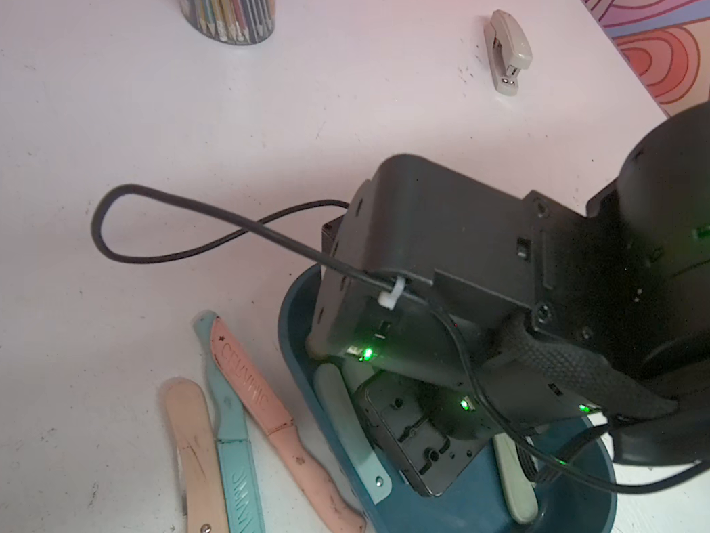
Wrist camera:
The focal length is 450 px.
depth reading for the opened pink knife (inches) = 11.9
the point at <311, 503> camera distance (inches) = 11.5
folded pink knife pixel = <196, 456>
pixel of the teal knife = <239, 491>
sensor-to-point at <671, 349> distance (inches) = 4.1
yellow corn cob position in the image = No yellow corn cob in this image
